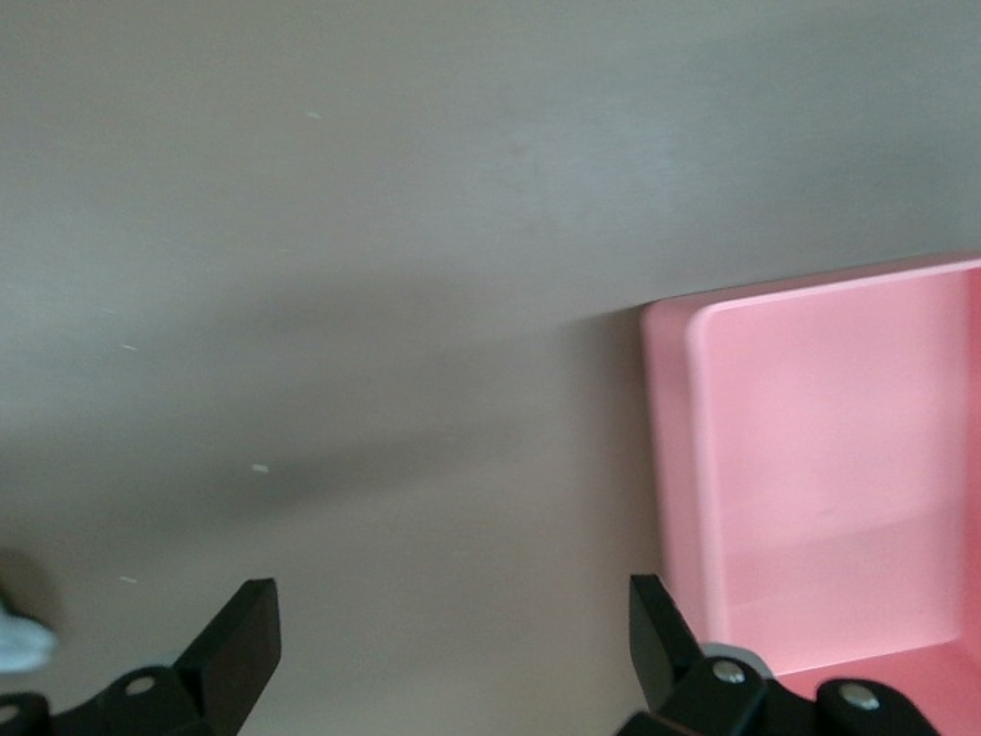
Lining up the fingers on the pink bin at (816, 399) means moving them 23.5 cm to the right and 1.1 cm up.
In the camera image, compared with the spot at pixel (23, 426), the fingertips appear lower.
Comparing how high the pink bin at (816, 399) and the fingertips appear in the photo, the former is higher.
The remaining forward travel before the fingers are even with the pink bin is 24.3 cm.
